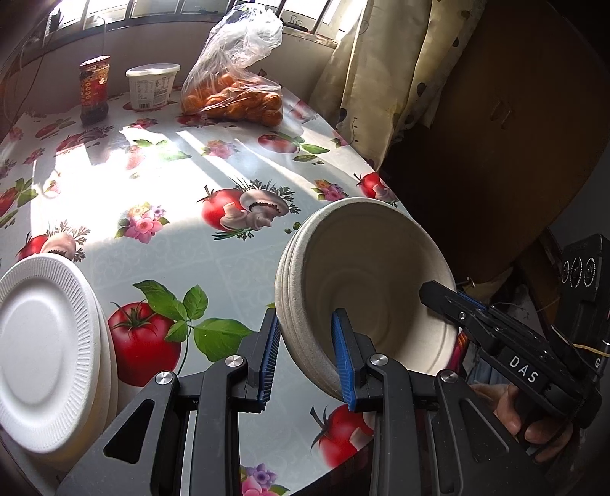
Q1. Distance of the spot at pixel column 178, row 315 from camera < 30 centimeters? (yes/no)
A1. Yes

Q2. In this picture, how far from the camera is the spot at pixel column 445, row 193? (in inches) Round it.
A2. 32 inches

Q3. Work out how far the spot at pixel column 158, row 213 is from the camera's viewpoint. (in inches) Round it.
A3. 8 inches

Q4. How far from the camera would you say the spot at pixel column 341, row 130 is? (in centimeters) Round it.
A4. 54 centimeters

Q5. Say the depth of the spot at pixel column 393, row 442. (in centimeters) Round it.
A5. 4 centimeters

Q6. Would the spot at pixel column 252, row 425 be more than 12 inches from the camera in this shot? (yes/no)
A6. No

